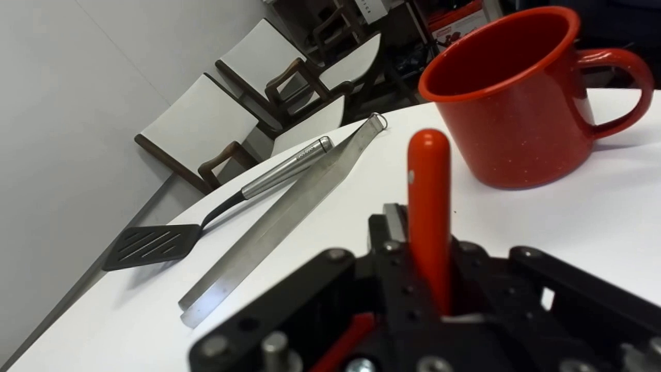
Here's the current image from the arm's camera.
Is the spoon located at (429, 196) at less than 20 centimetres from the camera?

Yes

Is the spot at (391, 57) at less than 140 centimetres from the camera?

No

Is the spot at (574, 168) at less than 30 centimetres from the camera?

Yes

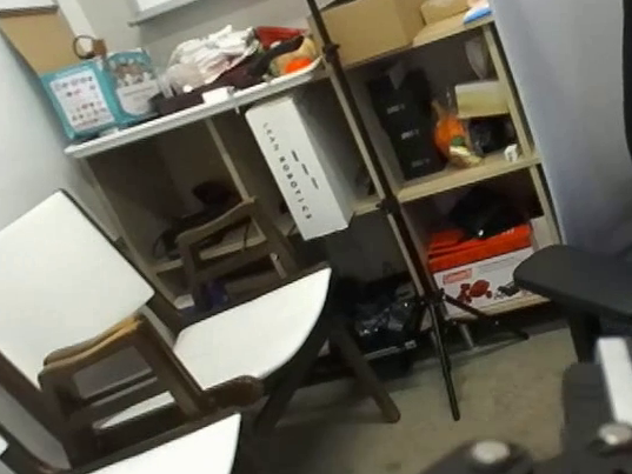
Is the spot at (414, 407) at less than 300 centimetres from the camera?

Yes

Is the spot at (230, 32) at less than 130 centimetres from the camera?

No

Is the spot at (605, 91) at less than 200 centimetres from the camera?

Yes

